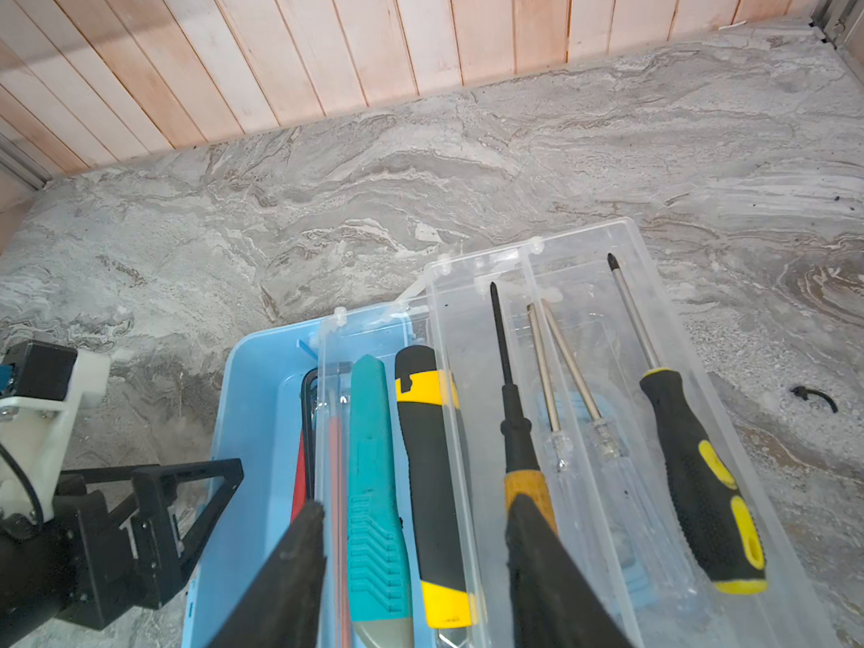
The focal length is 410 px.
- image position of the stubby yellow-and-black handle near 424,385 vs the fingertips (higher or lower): higher
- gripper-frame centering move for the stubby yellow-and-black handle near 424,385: right 0.5 in / down 3.1 in
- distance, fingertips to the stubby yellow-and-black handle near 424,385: 6.4 in
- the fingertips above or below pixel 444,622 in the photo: above
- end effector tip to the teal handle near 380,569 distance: 6.0 in
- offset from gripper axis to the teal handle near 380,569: left 0.5 in / down 5.3 in
